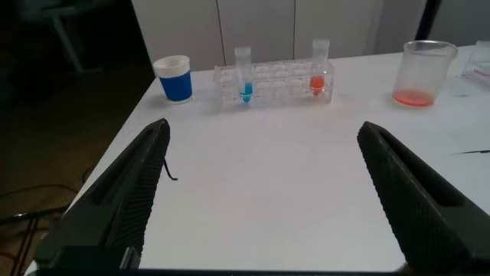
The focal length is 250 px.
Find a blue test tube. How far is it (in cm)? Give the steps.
Pixel: (242, 50)
Edges: (242, 47), (244, 101)
Apparent size = √((244 − 242)² + (101 − 47)²) = 54 px
Physical size ≈ 10.7 cm
Depth = focal length × physical size ÷ apparent size = 250 × 10.7 ÷ 54 = 49.5 cm
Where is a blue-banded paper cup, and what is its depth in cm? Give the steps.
Pixel: (171, 66)
Edges: (171, 56), (174, 101)
Apparent size = √((174 − 171)² + (101 − 56)²) = 45 px
Physical size ≈ 10.3 cm
Depth = focal length × physical size ÷ apparent size = 250 × 10.3 ÷ 45 = 57.2 cm
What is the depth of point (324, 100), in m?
0.517
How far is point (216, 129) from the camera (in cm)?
47.4
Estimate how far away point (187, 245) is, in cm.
29.3
